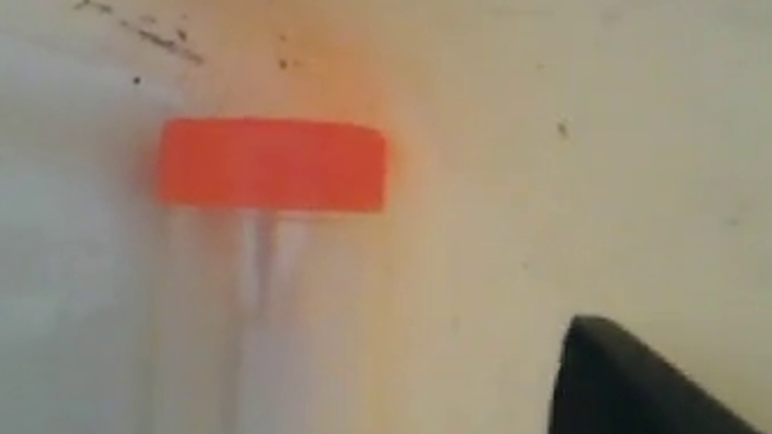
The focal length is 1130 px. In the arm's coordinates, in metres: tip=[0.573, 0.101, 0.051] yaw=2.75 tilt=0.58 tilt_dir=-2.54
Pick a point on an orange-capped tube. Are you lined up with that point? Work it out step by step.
Orange-capped tube: at (263, 267)
Going straight down, the gripper lands at: (155, 349)
Error right in the image ≈ 0.017 m
Error up in the image ≈ 0.012 m
Image right, in the arm's axes = (cos(yaw), sin(yaw)) = (cos(2.75), sin(2.75)) = (-0.924, 0.382)
Image up, in the arm's axes = (-sin(yaw), cos(yaw)) = (-0.382, -0.924)
Move = error right × image right + error up × image up = 0.017 × (-0.924, 0.382) + 0.012 × (-0.382, -0.924) = (-0.020, -0.005) m
Target = tip + move = (0.573, 0.101) + (-0.020, -0.005) = (0.553, 0.096) m
Length of the move = √((-0.020)² + (-0.005)²) = 0.021 m
Lined up (within 0.02 m)? 0.021 ≥ 0.02, so no
